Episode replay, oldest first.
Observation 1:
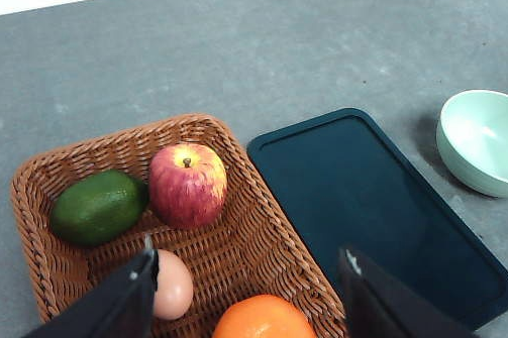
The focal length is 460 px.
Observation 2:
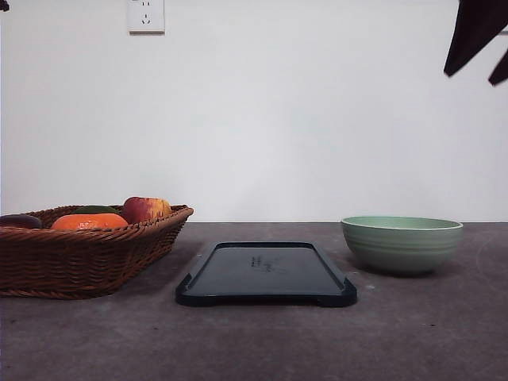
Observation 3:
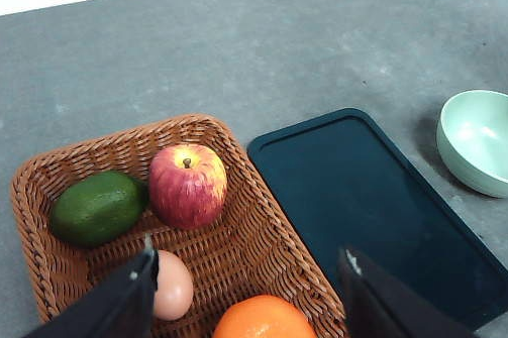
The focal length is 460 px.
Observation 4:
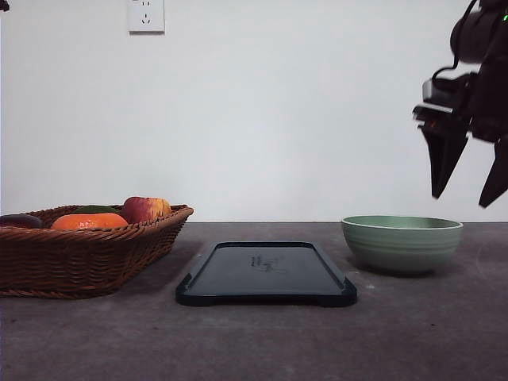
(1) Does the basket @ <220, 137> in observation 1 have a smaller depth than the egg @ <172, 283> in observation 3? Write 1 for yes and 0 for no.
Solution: 0
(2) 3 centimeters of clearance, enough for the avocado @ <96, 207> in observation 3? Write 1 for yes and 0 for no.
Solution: 0
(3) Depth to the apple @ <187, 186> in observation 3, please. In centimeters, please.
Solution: 38.5 centimeters
